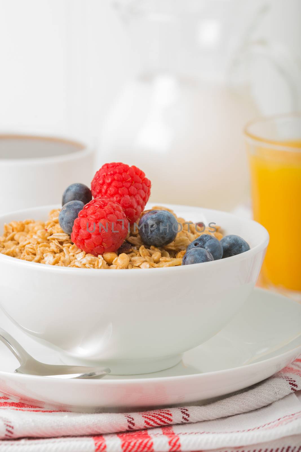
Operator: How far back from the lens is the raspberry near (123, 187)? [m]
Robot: 0.332 metres
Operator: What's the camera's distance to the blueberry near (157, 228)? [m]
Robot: 0.314 metres
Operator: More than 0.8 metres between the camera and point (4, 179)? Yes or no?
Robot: no
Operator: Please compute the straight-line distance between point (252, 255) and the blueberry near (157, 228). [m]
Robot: 0.036 metres
